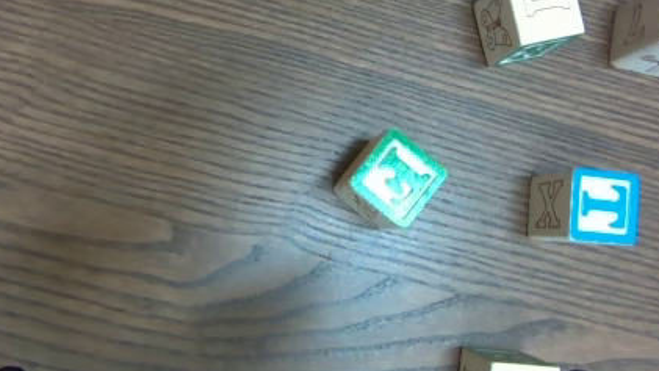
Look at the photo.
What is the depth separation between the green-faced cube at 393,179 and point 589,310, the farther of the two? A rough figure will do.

About 0.04 m further away.

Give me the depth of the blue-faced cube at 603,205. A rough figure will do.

Depth: 0.22 m.

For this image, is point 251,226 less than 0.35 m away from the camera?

Yep.

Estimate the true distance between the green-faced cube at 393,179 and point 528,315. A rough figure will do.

Somewhere around 0.10 m.

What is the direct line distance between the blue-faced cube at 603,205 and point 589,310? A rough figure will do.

Close to 0.06 m.

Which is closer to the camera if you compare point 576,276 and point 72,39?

Closer: point 72,39

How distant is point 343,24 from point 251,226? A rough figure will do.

Roughly 0.10 m.

